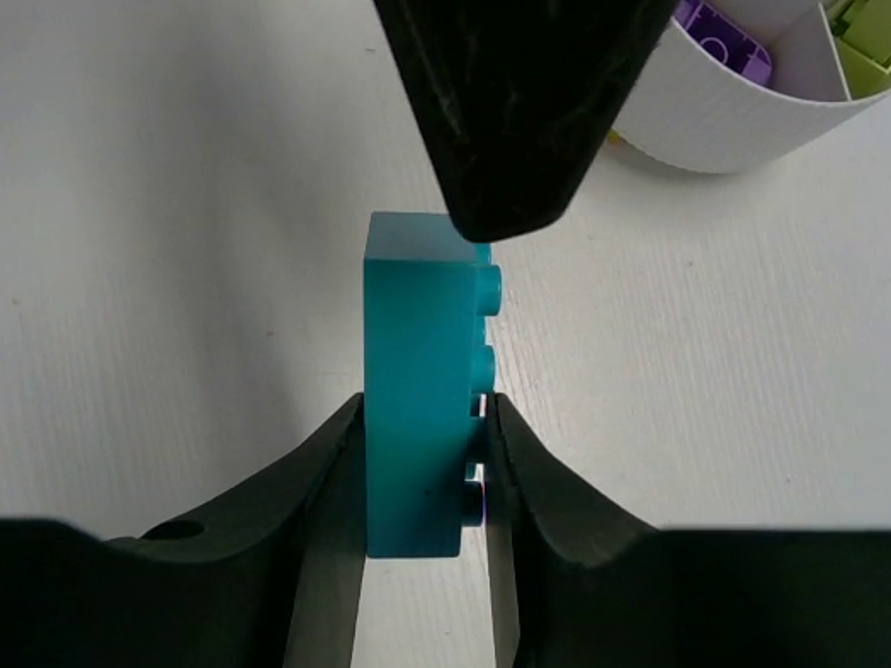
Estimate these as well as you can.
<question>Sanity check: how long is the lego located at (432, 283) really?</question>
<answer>68 millimetres</answer>
